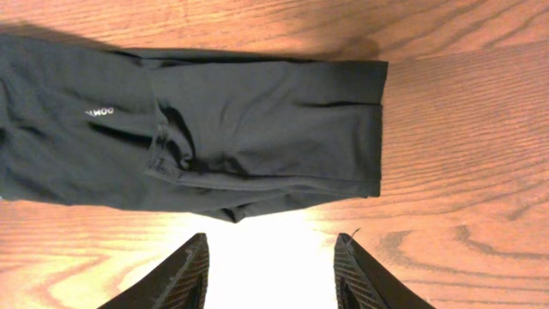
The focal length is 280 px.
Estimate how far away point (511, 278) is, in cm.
28.7
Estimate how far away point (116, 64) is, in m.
0.330
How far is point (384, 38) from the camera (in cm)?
29.6
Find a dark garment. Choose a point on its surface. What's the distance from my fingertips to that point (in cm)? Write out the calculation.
Where the fingertips would meet: pixel (271, 255), depth: about 9.5 cm
Dark garment: pixel (232, 136), depth: about 31.7 cm
Ahead = object depth - fingertip depth = 31.7 - 9.5 = 22.2 cm
Right of the fingertips: about -4.5 cm
Down from the fingertips: about -5.3 cm
Total distance = sqrt(ahead^2 + right^2 + down^2) = sqrt(22.2^2 + (-4.5)^2 + (-5.3)^2) = 23.3 cm
